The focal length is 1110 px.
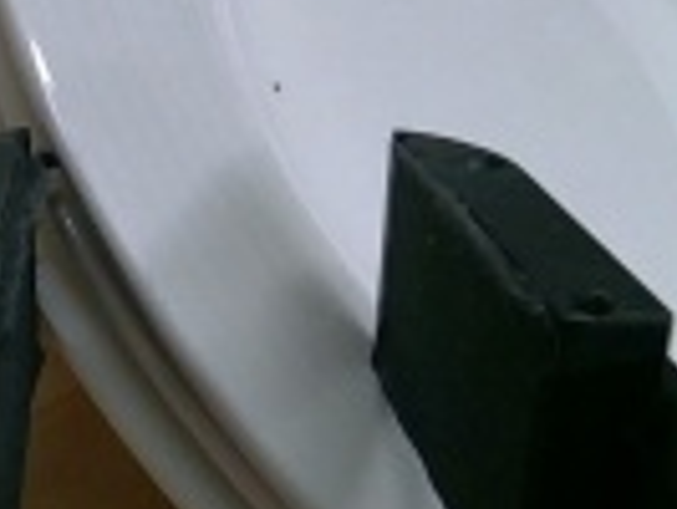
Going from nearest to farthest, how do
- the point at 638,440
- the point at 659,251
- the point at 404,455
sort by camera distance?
1. the point at 638,440
2. the point at 404,455
3. the point at 659,251

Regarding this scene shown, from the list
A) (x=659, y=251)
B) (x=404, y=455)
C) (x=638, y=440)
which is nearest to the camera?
(x=638, y=440)

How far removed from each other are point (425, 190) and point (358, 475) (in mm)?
24

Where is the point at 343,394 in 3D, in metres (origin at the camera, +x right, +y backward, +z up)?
(0.000, -0.098, -0.012)

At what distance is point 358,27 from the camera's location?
0.18 m

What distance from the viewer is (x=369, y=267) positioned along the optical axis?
0.493ft

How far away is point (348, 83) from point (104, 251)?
0.279ft

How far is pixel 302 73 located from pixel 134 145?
0.07 metres

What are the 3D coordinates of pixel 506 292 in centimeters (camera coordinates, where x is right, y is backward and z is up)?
(1.1, -8.0, -0.2)

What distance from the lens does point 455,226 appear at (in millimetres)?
87

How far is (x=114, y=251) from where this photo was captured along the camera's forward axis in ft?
0.30

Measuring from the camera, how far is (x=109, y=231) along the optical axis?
0.09m

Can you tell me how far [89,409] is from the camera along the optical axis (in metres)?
0.14

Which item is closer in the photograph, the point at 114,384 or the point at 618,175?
the point at 114,384

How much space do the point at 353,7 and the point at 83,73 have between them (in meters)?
0.09

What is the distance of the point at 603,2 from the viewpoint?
0.22 m

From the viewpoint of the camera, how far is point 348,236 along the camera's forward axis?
152 mm

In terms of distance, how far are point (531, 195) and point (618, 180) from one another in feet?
0.38

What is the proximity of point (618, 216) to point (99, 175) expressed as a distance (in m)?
0.12

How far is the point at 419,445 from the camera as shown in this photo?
3.74 inches

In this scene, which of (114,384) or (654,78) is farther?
(654,78)

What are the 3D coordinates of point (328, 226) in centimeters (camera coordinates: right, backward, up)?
(-0.2, -15.1, 0.4)

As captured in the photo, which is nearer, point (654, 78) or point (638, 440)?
point (638, 440)
